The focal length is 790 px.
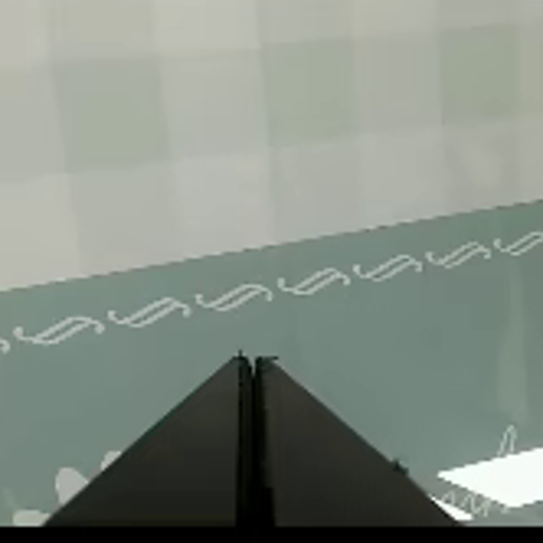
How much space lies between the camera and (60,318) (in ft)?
0.950

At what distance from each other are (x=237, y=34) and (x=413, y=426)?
185 mm

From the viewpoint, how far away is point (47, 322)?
0.288 meters

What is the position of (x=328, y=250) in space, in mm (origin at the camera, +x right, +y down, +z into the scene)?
(23, -9, 322)

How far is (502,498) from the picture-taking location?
37.7cm

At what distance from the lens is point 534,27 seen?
33.4 cm

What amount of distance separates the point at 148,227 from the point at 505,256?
0.529 feet

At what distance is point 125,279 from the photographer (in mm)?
295

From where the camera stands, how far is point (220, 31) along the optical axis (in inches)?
11.40

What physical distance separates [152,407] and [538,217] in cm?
18.9

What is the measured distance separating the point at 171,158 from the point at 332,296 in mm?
88

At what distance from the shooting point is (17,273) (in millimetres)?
281

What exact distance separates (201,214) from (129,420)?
85mm

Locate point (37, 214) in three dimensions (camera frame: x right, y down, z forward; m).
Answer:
(-0.084, -0.020, 0.280)

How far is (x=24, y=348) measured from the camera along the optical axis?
0.942 feet

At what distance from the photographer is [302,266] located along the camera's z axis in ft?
1.047

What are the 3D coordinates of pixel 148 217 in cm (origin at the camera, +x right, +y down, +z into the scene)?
(-4.6, -2.0, 29.4)
